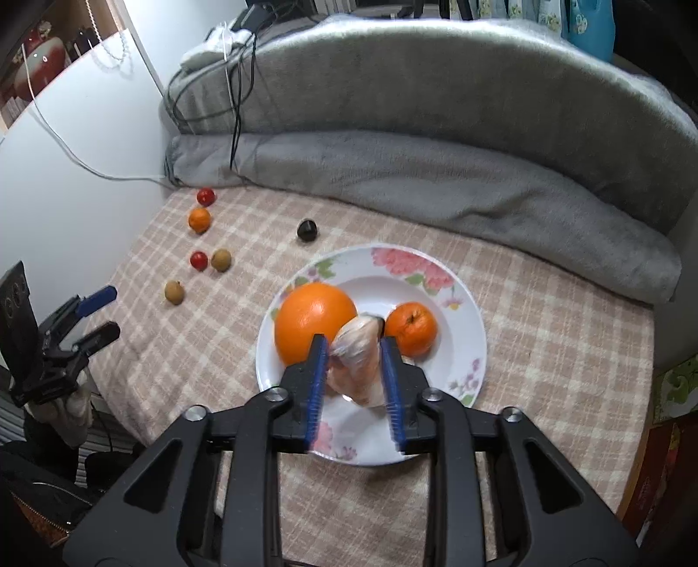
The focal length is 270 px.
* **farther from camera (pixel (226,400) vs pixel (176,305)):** pixel (176,305)
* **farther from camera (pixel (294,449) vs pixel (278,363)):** pixel (278,363)
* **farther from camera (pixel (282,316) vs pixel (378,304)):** pixel (378,304)
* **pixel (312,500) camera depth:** 15.6 centimeters
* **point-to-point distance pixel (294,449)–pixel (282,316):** 12.6 centimeters
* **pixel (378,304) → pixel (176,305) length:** 25.5 centimeters
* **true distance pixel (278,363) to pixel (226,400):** 7.6 centimeters
